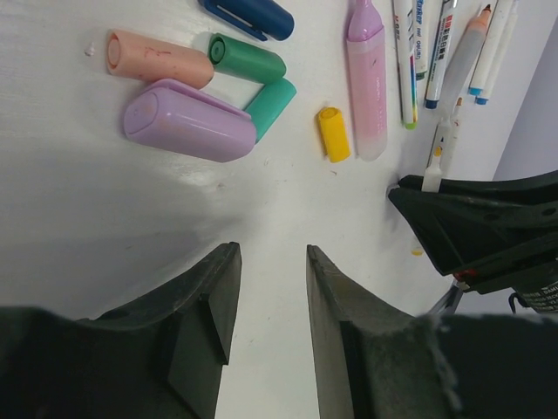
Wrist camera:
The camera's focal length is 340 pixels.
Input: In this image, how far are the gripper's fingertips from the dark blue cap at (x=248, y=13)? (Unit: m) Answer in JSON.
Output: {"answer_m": 0.09}
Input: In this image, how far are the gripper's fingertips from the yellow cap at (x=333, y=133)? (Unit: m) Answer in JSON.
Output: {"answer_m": 0.07}
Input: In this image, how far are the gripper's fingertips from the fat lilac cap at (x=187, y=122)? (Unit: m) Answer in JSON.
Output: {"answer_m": 0.07}
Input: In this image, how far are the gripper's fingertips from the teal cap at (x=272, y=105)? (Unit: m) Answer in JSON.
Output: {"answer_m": 0.06}
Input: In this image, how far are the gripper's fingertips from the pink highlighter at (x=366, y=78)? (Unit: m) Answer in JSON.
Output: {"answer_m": 0.11}
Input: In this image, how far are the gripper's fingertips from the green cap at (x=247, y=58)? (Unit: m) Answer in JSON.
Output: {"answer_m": 0.08}
